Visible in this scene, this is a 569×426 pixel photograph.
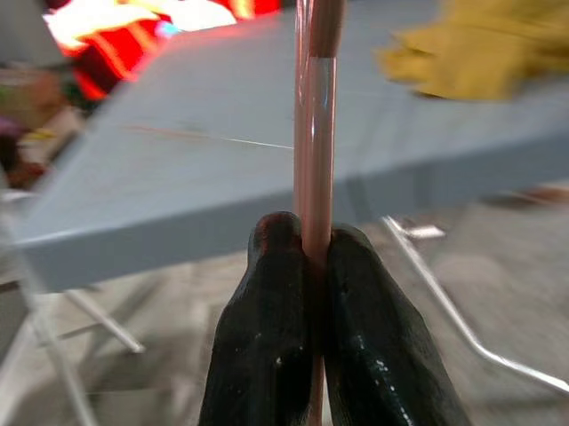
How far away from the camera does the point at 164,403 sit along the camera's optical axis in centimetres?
89.0

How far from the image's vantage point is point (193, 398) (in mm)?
885

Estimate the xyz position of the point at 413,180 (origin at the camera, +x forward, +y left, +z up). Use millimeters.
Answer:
(241, -85, 21)

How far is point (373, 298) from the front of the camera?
2.47 inches

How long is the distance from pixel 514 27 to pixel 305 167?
1.061 feet

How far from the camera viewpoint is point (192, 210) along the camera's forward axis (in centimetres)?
24.8

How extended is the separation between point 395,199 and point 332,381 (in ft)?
0.63

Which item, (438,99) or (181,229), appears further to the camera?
(438,99)

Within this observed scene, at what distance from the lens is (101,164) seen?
0.35 meters

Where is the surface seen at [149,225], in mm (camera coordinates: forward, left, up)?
(250, 96, -10)

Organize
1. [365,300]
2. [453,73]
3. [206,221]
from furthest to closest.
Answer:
[453,73]
[206,221]
[365,300]

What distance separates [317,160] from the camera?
0.244 feet

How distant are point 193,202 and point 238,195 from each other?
0.03m

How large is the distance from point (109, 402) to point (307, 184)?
1085 mm

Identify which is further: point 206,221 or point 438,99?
point 438,99

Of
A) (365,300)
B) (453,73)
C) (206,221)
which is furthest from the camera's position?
(453,73)

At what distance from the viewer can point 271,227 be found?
83 mm

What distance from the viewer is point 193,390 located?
90.5 cm

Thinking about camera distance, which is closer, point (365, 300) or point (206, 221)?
point (365, 300)

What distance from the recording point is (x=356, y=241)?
3.03 inches

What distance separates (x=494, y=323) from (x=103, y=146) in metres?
0.95

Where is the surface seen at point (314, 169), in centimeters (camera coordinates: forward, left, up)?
(7.5, -0.5, 0.9)

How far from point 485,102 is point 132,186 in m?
0.30
